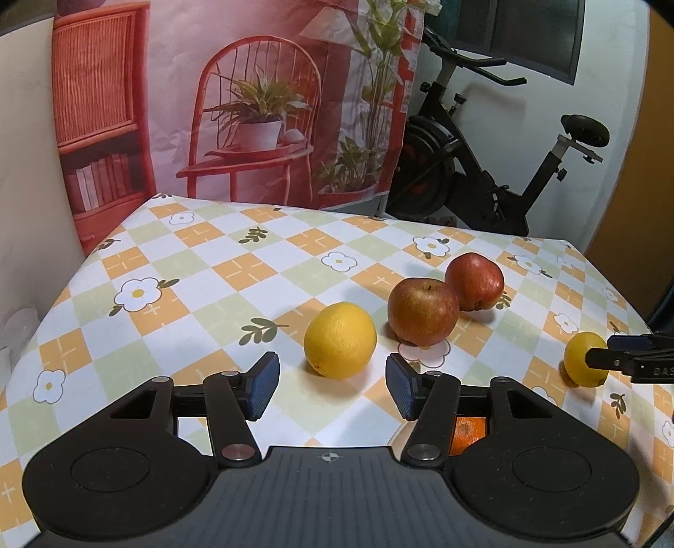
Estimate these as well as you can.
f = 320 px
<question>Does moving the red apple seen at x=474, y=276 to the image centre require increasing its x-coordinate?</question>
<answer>no</answer>
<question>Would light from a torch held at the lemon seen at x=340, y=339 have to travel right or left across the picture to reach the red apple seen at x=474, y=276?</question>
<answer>right</answer>
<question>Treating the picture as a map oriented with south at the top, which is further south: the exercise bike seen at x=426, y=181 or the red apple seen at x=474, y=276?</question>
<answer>the exercise bike</answer>
